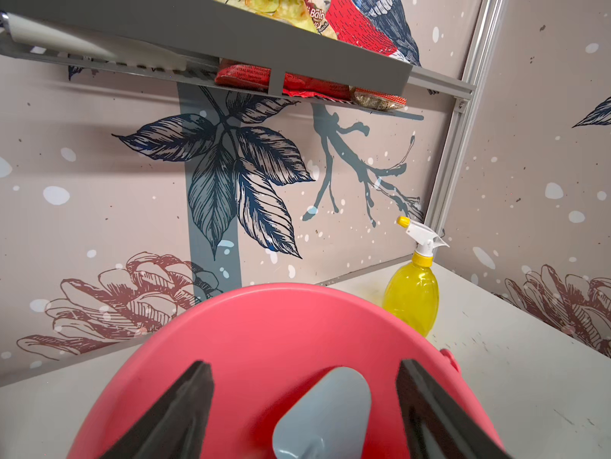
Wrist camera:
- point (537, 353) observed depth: 449 mm
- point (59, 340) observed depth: 369 mm
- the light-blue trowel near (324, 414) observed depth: 229 mm
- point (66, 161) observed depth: 319 mm
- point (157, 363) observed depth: 165 mm
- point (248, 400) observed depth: 234 mm
